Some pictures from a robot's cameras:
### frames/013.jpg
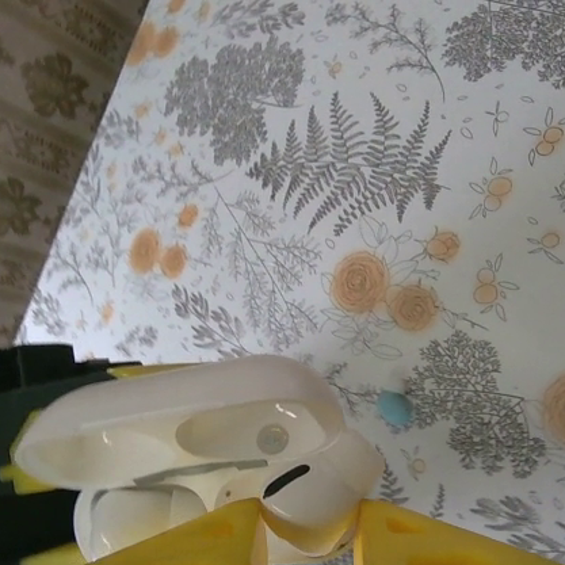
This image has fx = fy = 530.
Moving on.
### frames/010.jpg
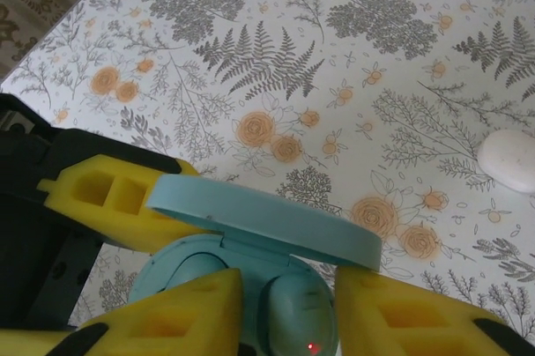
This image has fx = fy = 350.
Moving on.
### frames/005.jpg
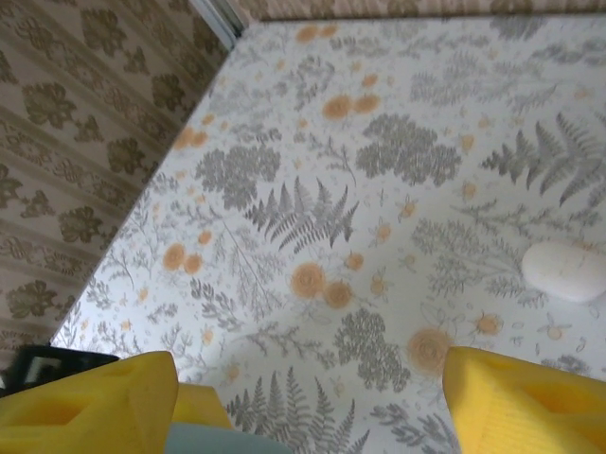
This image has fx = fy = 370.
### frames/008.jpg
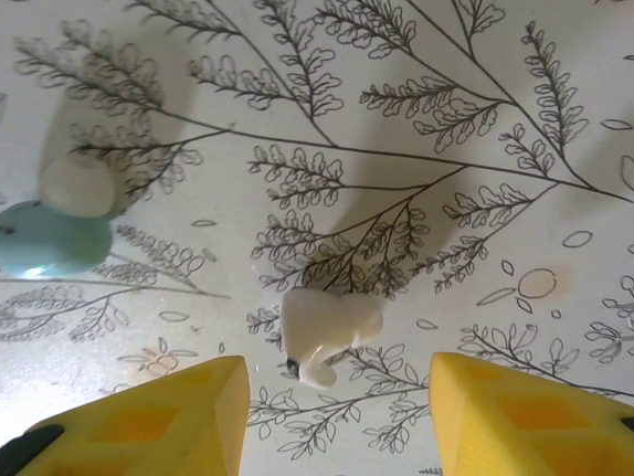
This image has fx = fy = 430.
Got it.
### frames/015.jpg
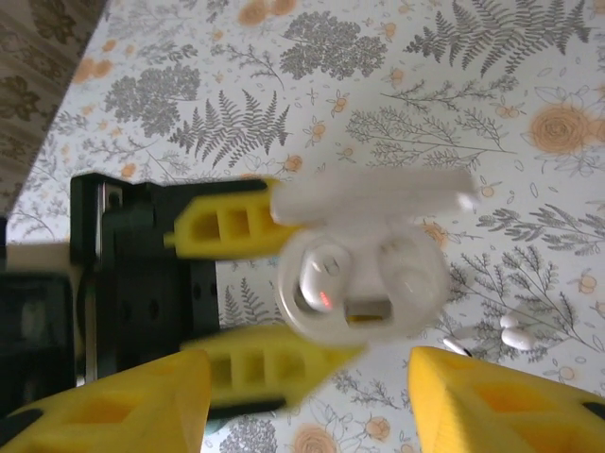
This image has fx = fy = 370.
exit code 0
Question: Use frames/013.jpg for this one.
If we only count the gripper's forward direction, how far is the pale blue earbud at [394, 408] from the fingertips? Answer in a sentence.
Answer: The gripper's remaining advance to be level with the pale blue earbud at [394, 408] is 7 inches.

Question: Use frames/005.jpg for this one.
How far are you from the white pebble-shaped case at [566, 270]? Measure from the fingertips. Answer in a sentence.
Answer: The white pebble-shaped case at [566, 270] lies roughly 11 inches from the fingertips.

